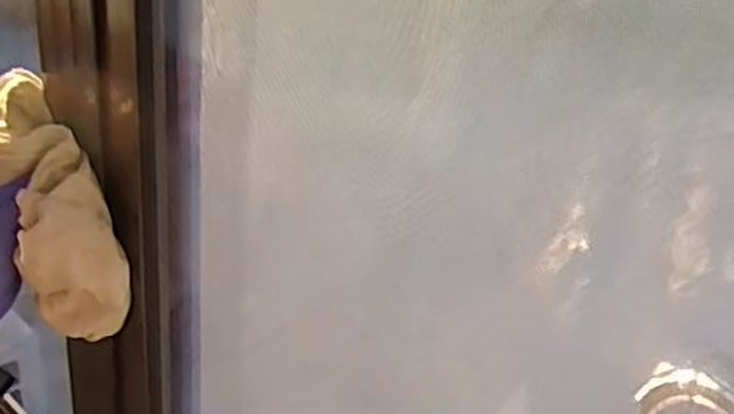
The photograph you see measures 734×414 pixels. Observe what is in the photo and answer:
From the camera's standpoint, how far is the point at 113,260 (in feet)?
1.754

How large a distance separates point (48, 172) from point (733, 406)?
6.649 ft

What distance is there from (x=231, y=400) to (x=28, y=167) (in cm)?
109.3

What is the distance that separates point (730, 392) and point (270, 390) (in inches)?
50.17

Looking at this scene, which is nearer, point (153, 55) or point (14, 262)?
point (14, 262)

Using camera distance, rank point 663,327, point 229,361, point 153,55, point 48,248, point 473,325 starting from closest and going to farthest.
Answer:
point 48,248, point 153,55, point 473,325, point 229,361, point 663,327

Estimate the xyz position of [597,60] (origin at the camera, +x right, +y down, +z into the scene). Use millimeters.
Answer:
(252, -159, 879)

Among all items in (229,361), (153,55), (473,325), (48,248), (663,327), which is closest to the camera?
(48,248)

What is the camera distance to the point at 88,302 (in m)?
0.541

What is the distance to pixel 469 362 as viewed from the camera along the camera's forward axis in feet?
4.526

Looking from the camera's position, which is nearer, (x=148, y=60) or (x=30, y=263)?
(x=30, y=263)

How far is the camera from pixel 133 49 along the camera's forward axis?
925 mm

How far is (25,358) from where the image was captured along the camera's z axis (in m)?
2.297

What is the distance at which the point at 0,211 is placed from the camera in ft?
1.701

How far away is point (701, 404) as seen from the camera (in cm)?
213.4

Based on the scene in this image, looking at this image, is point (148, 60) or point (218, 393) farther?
point (218, 393)

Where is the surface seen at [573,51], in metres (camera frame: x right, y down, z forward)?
(0.213, -0.160, 0.828)

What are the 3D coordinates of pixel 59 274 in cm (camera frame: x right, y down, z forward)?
(-20.3, 4.5, 52.4)

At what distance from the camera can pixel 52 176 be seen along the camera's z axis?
1.703 feet

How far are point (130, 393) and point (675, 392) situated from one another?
74.14 inches

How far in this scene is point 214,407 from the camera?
155.0 cm

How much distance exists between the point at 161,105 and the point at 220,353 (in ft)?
2.131

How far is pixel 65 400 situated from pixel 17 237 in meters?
2.276
